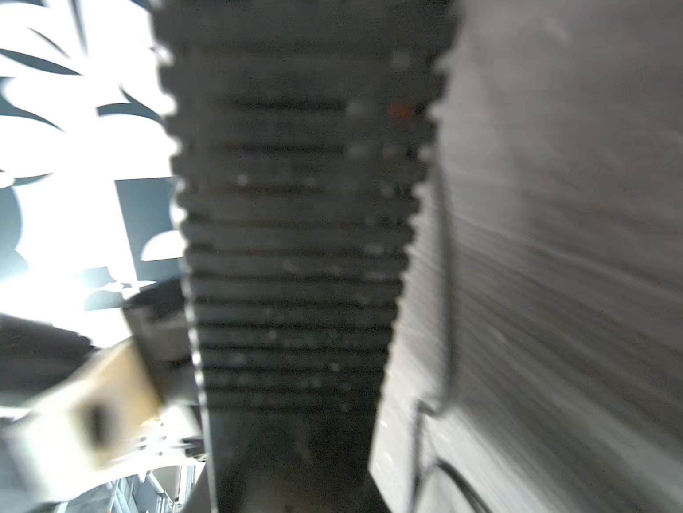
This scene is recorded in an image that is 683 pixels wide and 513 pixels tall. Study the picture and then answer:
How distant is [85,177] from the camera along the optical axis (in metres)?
0.491

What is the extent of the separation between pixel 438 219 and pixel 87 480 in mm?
165

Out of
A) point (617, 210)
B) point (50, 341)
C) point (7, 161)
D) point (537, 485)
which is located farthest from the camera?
point (7, 161)

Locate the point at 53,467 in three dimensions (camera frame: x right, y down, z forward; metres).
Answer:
(-0.112, 0.077, 0.097)

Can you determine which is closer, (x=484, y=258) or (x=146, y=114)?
(x=484, y=258)

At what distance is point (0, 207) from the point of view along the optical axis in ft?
1.473

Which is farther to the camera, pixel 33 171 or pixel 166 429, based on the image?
pixel 33 171

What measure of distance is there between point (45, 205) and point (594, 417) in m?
0.744

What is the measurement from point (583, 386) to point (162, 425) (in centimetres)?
21.1

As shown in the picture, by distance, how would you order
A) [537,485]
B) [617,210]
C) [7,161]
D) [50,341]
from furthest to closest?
[7,161] > [50,341] > [537,485] > [617,210]

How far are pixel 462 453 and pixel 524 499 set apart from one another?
0.024 metres

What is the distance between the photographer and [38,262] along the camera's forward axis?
0.502m

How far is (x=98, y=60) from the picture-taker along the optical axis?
44.4 cm

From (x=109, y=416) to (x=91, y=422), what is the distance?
1.0 centimetres

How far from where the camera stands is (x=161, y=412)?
0.565 ft

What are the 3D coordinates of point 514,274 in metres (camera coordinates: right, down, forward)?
(0.046, 0.005, 0.091)

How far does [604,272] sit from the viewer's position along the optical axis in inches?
2.85

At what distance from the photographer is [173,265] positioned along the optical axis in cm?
61.2

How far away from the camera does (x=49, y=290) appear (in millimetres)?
527

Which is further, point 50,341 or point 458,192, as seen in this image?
point 50,341

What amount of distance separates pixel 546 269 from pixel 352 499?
0.223 ft

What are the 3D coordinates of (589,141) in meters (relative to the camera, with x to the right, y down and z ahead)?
(0.051, -0.023, 0.073)

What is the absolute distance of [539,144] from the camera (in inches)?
3.21
